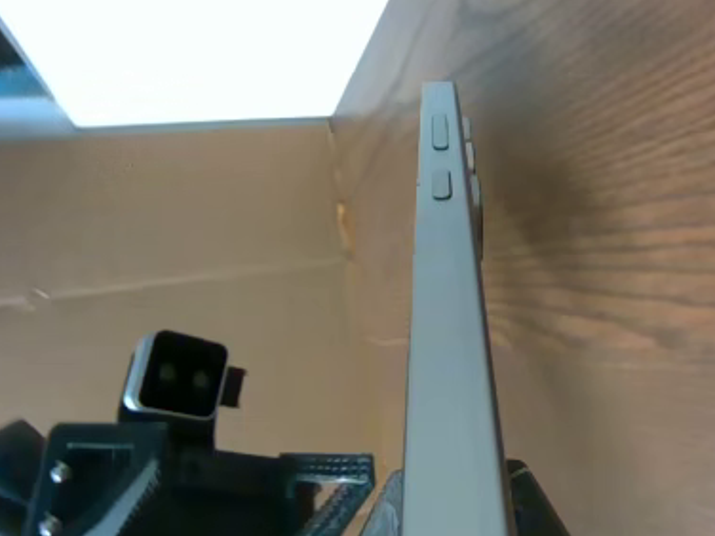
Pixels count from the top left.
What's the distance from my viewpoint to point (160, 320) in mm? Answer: 881 mm
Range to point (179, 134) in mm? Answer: 896 mm
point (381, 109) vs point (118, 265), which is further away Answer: point (118, 265)
